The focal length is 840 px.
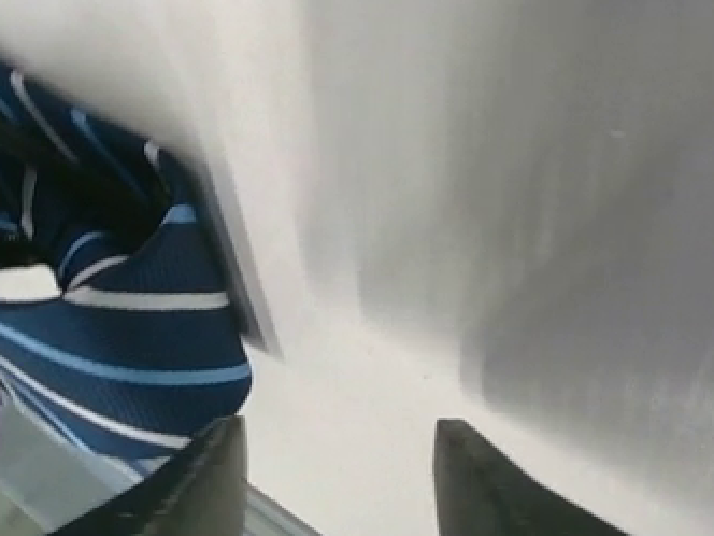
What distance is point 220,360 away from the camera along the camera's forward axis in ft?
0.658

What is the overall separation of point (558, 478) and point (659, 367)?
2.12 inches

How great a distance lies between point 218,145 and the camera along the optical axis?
7.20 inches

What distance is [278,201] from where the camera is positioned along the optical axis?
183 mm

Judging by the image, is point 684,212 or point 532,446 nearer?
point 684,212

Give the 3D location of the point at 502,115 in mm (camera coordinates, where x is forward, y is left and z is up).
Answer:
(125, -22, 23)

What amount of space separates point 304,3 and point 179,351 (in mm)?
91

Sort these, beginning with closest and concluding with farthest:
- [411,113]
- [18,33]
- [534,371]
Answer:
1. [411,113]
2. [534,371]
3. [18,33]

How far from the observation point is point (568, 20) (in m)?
0.108

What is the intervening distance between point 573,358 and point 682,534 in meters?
0.047

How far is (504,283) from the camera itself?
150 millimetres

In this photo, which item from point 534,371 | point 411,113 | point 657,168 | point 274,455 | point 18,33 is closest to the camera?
point 657,168

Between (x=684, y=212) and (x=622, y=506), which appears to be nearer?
(x=684, y=212)

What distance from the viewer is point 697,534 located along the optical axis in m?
0.160

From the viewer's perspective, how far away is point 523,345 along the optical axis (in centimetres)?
15.8

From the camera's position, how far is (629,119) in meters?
0.111

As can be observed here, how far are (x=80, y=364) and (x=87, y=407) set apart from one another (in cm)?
1.3

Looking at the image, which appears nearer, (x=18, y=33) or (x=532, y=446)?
(x=532, y=446)

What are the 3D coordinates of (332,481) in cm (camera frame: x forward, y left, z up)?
(27.2, 0.8, -7.2)

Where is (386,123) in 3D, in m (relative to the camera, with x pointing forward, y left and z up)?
(0.143, -0.005, 0.024)

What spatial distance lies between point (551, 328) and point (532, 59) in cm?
5.4

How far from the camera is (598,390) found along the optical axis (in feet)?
0.497

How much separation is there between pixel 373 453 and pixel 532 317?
10.0 cm
